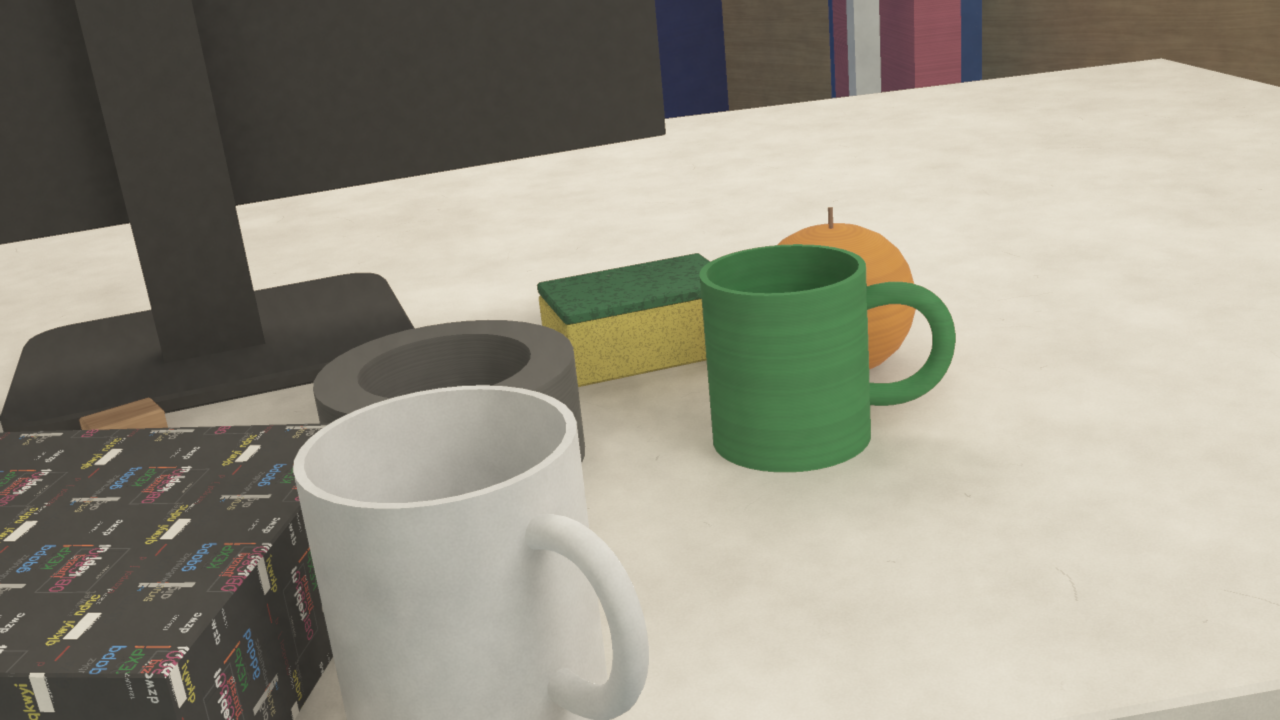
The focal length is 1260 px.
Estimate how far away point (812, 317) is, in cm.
50.7
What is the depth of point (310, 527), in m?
0.36
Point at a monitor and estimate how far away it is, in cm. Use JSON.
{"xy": [268, 128], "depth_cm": 70.9}
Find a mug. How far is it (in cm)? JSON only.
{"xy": [803, 354], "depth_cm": 51.2}
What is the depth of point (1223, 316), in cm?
64.9
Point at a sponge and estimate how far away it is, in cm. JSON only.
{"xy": [629, 317], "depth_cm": 63.6}
